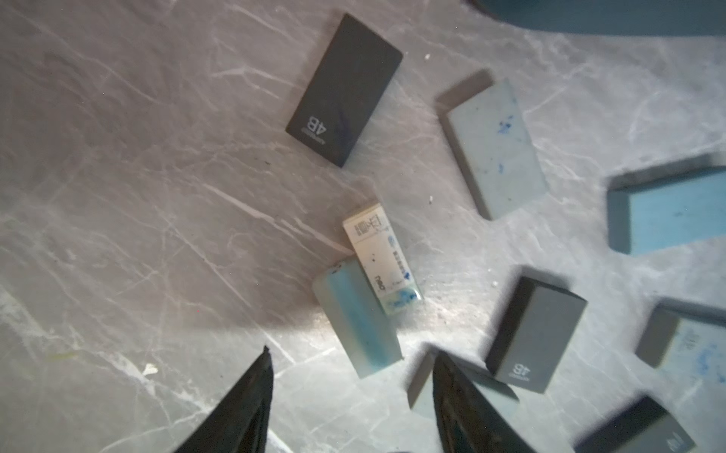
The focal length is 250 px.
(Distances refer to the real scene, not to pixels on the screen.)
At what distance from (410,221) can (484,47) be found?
2.74 inches

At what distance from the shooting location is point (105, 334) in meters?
0.121

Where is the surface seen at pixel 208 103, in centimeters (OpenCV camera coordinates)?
(-5.9, -4.5, 10.3)

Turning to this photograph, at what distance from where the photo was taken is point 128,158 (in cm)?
10.7

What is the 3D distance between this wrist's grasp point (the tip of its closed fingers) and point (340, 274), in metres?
0.032

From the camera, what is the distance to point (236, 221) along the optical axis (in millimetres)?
111

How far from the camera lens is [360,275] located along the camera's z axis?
0.337ft

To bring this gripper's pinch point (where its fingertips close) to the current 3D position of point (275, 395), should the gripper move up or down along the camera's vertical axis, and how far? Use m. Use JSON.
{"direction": "down", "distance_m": 0.030}

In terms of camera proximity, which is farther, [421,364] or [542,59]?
[421,364]

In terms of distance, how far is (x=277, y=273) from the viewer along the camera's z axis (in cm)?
11.5

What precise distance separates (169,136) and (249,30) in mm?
51

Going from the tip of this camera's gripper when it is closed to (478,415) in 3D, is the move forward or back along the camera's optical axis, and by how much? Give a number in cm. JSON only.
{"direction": "back", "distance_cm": 3.0}

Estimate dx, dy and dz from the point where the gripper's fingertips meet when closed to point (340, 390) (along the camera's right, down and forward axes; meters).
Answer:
(-0.007, 0.027, 0.030)

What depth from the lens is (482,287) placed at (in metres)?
0.116

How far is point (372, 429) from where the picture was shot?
0.129 m

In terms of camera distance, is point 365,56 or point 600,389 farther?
point 600,389

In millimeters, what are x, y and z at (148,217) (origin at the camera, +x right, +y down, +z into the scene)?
(-90, -2, 111)

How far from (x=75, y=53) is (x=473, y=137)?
15.8cm

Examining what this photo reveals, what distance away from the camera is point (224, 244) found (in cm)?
11.3

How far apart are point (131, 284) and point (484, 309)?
0.533 feet

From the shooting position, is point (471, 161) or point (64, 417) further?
point (64, 417)

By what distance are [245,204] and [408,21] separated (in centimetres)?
9.5

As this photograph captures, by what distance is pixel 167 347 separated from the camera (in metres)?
0.122

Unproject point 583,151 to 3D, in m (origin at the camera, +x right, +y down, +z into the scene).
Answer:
(0.095, -0.028, 0.105)

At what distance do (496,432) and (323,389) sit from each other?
87 millimetres
